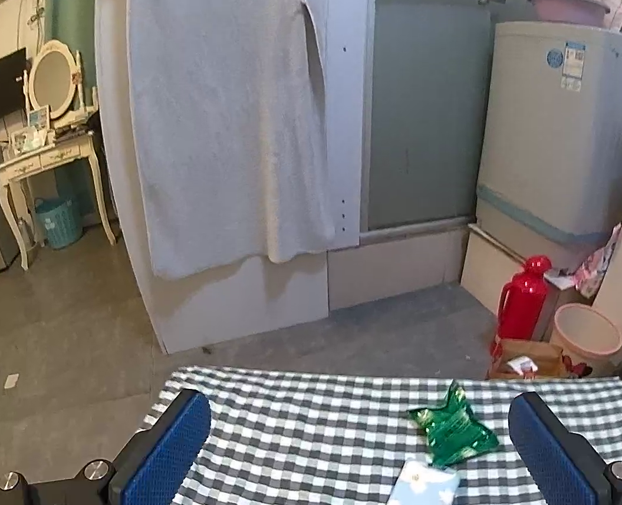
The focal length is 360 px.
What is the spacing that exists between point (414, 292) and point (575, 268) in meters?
0.646

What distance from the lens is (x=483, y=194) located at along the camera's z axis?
1.204 m

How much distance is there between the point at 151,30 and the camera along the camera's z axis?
27.03 inches

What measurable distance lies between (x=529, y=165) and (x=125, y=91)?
1.152 m

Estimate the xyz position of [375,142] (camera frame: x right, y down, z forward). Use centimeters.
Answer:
(19.8, -35.2, 111.0)

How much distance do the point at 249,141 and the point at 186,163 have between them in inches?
6.83

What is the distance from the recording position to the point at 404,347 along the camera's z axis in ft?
3.747

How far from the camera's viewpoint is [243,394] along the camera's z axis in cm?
37.0

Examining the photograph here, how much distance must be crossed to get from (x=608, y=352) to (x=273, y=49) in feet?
3.888

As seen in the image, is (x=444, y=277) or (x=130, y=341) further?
(x=444, y=277)

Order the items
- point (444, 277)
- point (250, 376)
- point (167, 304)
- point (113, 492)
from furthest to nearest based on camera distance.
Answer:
1. point (444, 277)
2. point (167, 304)
3. point (250, 376)
4. point (113, 492)

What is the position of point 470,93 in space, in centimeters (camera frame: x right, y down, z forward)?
(53.1, -57.2, 109.7)

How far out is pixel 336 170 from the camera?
1.101 metres

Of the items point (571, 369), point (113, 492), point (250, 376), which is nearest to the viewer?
point (113, 492)

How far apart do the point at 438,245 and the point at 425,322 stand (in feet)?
1.009

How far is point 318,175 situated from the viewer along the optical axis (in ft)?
3.374

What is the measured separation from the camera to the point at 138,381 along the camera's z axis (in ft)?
3.512

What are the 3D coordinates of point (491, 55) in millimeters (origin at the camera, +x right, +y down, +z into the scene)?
(607, -728, 1043)

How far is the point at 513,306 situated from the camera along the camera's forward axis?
948mm

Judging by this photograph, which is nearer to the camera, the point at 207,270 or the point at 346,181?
the point at 207,270

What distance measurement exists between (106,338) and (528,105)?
1721 mm

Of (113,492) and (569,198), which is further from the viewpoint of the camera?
(569,198)

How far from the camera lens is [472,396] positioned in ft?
1.106
